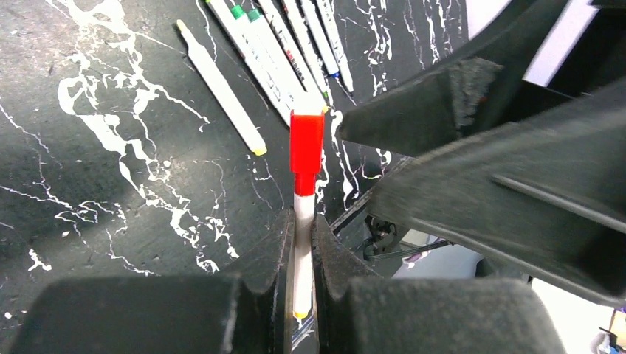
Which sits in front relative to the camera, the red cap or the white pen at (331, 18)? The closer one is the red cap.
